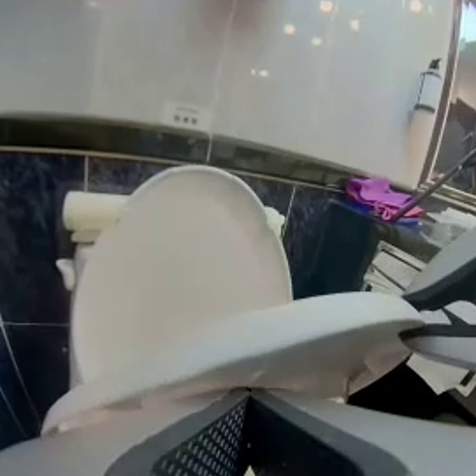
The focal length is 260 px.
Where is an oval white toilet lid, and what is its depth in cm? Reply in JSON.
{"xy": [190, 257], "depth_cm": 39.1}
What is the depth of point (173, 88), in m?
0.454
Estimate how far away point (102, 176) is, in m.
0.477
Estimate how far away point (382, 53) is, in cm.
55.7
